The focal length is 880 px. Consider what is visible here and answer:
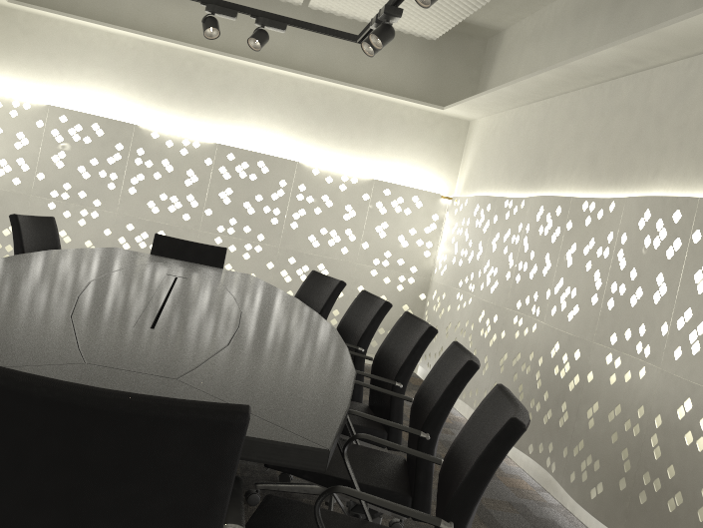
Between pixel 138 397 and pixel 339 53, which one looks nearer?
pixel 138 397

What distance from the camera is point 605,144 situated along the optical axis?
431 centimetres

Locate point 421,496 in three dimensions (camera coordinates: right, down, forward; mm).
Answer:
(184, 611, 2326)

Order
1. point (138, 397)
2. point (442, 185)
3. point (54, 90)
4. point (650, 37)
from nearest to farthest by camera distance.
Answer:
1. point (138, 397)
2. point (650, 37)
3. point (54, 90)
4. point (442, 185)

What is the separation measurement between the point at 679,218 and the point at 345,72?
3.72 meters

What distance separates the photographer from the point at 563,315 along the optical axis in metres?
4.18

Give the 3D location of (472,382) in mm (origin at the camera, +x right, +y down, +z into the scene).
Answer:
(738, 724, 5386)

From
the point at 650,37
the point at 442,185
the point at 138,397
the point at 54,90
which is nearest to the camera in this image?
the point at 138,397

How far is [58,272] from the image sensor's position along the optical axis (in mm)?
3107

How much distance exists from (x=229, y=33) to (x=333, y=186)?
1360 mm

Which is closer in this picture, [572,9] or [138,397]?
[138,397]

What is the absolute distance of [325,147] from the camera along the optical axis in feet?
22.1

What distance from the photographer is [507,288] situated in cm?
507

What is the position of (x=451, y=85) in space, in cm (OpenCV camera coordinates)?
(78, -139, 684)

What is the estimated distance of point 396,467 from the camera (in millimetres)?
2563

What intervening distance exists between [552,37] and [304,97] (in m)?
2.05

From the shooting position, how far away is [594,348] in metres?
3.83

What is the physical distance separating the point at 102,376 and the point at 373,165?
206 inches

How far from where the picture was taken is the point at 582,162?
4549 millimetres

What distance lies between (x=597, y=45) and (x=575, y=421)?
6.72 feet

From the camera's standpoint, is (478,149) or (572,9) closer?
(572,9)

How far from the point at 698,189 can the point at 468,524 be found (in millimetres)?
2225

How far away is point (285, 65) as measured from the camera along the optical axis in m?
6.64
